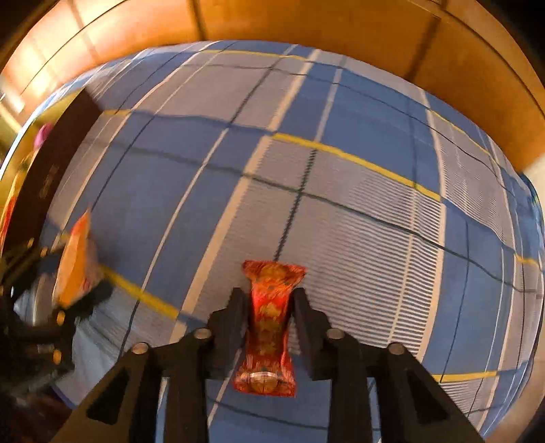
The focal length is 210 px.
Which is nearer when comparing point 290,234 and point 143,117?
point 290,234

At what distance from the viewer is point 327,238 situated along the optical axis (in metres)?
0.135

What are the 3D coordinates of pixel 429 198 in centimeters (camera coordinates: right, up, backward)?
(14.3, 3.4, -14.2)

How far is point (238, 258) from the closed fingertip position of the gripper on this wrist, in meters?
0.030

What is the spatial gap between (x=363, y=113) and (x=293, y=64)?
0.377ft

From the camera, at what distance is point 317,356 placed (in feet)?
0.221

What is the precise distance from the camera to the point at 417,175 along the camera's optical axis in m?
0.148

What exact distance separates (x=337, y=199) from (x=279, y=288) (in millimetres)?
77

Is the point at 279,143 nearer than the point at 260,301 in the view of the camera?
No

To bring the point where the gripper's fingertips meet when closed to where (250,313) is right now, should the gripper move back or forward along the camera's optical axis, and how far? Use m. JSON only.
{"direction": "back", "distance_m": 0.026}

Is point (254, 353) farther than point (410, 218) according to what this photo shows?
No

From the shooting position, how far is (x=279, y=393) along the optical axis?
8.9cm

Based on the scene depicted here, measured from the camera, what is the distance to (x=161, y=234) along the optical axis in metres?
0.137

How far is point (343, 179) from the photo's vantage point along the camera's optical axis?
147 millimetres

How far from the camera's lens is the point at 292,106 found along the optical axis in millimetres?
169

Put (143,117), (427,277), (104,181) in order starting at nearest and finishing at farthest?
(427,277)
(104,181)
(143,117)

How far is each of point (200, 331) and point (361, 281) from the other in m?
0.103

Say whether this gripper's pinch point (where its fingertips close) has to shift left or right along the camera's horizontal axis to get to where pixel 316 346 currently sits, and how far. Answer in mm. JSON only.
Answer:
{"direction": "right", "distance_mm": 18}

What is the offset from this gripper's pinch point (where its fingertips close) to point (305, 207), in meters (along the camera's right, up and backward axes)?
(0.025, 0.057, -0.013)

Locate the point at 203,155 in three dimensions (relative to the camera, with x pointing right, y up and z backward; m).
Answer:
(-0.052, 0.067, -0.156)

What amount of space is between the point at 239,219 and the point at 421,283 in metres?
0.143

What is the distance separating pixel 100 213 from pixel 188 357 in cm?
16.0

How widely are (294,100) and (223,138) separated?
0.082 meters

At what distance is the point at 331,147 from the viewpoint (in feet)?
0.509

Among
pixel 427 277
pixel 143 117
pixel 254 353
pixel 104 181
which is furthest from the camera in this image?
pixel 143 117

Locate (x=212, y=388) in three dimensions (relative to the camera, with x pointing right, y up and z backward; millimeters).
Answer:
(-35, -97, -105)

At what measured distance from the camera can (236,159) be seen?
0.504 feet
